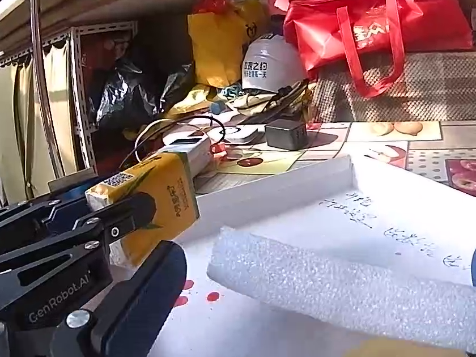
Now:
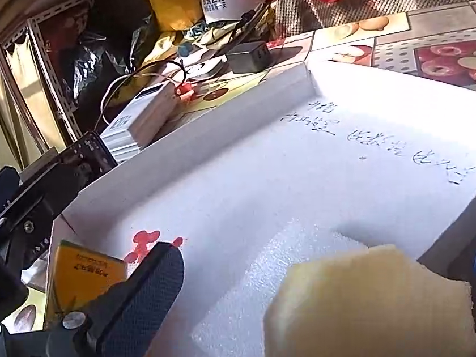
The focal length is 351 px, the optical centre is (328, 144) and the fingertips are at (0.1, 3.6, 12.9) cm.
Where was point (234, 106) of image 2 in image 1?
[278, 182]
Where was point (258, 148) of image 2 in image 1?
[297, 226]
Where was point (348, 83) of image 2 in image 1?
[386, 183]
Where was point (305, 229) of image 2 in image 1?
[343, 308]
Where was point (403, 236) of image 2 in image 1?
[431, 326]
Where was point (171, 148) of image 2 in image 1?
[212, 207]
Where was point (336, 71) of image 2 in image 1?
[375, 168]
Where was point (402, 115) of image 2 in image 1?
[435, 221]
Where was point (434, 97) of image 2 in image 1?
[465, 209]
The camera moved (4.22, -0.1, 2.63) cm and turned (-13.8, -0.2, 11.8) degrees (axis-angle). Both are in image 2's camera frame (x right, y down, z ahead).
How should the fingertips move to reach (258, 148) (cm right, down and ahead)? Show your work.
Same point in image 1: (297, 226)
Lens distortion: small
Corrected for the turn = (297, 226) rotated by (13.8, 0.2, -11.8) degrees = (307, 145)
Disparity in x = 307 - 258 = 49 px
Pixels from centre = 307 - 328 = -21 px
Depth = (focal length × move right - pixels from centre × move ahead) / disparity = (351 × 4.22 - (-21) × 2.63) / 49 = (1481.22 - (-55.23)) / 49 = 1536.45 / 49 = 31.4 cm
Right of the camera = (x - centre x) × depth / focal length = (258 - 328) × 31.4 / 351 = -6.3 cm
Down from the camera = (y - centre y) × depth / focal length = (148 - 144) × 31.4 / 351 = 0.4 cm
Offset = (right, down, depth) - fingertips = (-6.3, 0.4, 31.4) - (0.1, 3.6, 12.9) = (-6.4, -3.2, 18.5) cm
Between the fingers? no
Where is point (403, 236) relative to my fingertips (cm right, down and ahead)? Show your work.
Same point in image 1: (431, 326)
Lens distortion: too large to triangulate
Estimated depth ≈ 18.8 cm
Right of the camera ≈ 4.2 cm
Down from the camera ≈ 5.1 cm
Offset = (right, down, depth) - fingertips = (4.2, 5.1, 18.8) - (0.1, 3.6, 12.9) = (4.1, 1.5, 5.9) cm
Between the fingers? no
